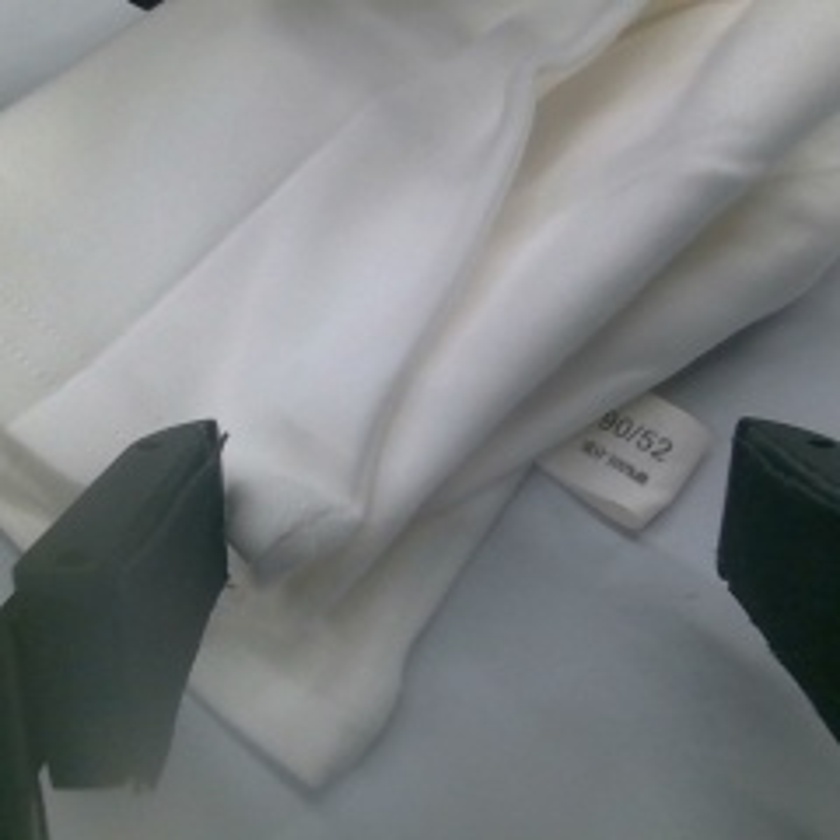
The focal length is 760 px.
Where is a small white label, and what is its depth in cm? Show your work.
Pixel: (624, 460)
Edges: (589, 503), (667, 403)
Size in pixels = √((667 - 589)² + (503 - 403)²) = 127 px
Real size ≈ 2.3 cm
Distance from the camera = focal length × real size / size in pixels = 760 × 2.3 / 127 = 13.8 cm
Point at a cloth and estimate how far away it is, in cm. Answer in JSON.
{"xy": [365, 285], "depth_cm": 12.5}
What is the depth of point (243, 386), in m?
0.122
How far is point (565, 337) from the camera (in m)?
0.117
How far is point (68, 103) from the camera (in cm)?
15.3
